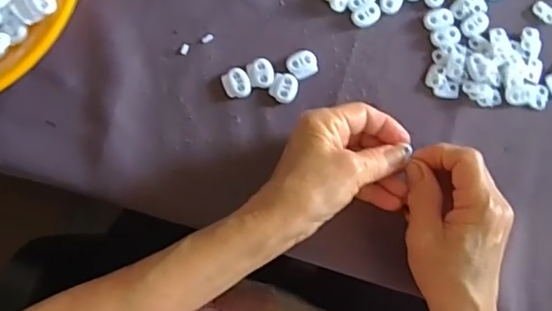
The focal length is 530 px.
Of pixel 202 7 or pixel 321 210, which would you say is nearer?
pixel 321 210

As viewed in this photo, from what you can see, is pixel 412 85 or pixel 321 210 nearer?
pixel 321 210

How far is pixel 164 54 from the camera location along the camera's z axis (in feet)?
1.360

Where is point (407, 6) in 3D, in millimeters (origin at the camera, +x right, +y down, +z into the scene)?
(104, -118, 423)

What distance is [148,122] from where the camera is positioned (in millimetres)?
405

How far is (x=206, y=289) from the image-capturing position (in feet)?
1.101

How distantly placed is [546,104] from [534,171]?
0.176ft

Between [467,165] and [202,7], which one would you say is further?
[202,7]

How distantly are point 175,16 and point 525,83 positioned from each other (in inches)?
10.94

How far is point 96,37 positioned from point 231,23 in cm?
10.5

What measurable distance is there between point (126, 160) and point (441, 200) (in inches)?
8.95

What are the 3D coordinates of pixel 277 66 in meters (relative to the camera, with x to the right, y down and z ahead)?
(0.001, -0.069, 0.411)

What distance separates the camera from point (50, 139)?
400 mm

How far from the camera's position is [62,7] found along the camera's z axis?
38.1 centimetres

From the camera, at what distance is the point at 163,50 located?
415 millimetres

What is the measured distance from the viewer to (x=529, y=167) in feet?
1.348

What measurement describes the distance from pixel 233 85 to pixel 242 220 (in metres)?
0.123

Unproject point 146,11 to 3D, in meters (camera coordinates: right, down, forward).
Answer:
(-0.102, -0.113, 0.420)

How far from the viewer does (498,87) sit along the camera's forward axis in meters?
0.412

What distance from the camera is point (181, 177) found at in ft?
1.318

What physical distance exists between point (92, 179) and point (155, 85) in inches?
3.35
